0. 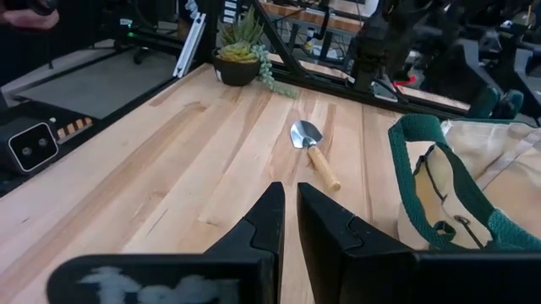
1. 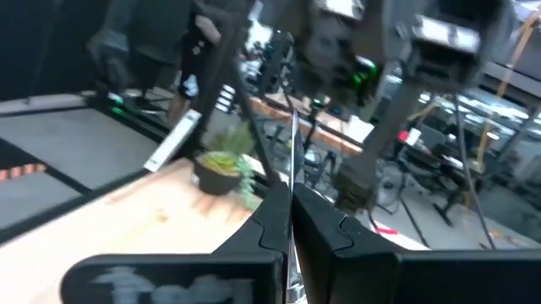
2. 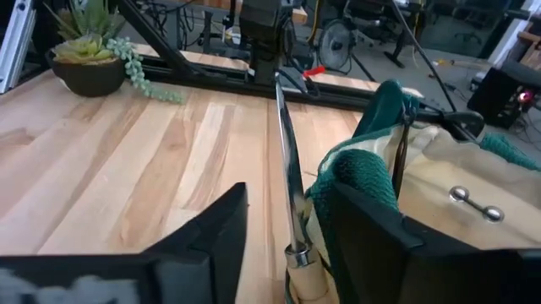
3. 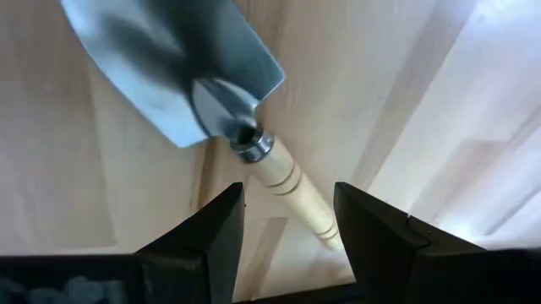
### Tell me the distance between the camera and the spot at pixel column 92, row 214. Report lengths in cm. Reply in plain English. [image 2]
About 25cm from the camera.

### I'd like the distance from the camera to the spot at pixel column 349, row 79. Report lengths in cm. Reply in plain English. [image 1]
Around 30cm.

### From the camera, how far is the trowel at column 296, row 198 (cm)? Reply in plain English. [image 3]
I'd estimate 13cm.

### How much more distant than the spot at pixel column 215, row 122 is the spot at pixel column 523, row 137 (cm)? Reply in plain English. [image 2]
216cm farther.

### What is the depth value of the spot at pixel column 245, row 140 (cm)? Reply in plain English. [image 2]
38cm from the camera.

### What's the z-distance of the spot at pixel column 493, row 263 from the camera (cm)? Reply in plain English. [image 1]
Estimated at 4cm.

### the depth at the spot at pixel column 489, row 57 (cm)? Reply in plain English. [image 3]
Approximately 12cm.

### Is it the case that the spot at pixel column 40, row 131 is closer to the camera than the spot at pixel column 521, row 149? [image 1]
Yep

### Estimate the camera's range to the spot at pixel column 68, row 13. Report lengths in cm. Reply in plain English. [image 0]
Roughly 247cm from the viewpoint.

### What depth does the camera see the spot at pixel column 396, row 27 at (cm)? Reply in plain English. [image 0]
38cm.

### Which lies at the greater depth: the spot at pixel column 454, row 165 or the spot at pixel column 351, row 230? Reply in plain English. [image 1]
The spot at pixel column 454, row 165, by depth.

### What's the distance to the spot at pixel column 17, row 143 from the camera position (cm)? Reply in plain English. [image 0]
Somewhere near 27cm.

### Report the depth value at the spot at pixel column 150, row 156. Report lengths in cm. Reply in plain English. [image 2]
About 32cm.

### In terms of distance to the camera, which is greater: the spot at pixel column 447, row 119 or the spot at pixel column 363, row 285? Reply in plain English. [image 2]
The spot at pixel column 447, row 119 is farther.

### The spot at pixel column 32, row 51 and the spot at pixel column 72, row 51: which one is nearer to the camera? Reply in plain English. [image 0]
the spot at pixel column 32, row 51

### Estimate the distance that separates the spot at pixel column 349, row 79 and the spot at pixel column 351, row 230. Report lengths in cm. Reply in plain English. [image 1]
26cm

